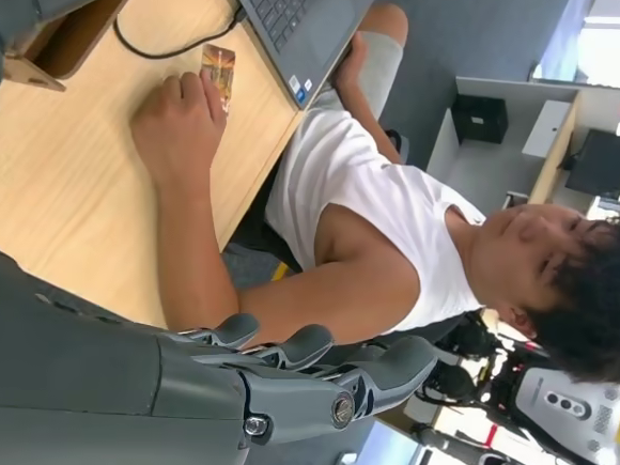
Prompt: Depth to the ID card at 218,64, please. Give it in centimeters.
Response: 54.9

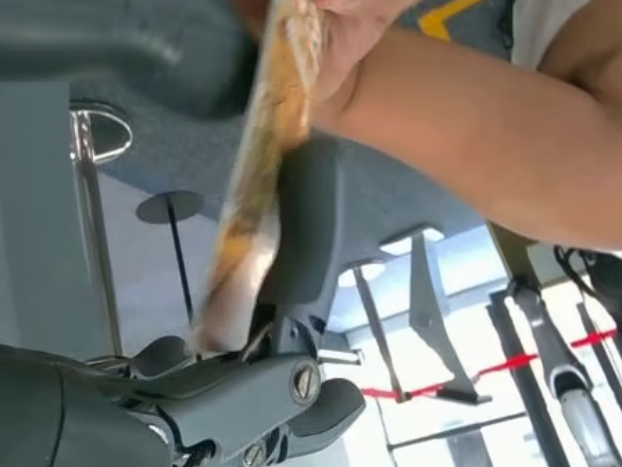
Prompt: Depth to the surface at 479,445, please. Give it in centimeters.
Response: 473.7

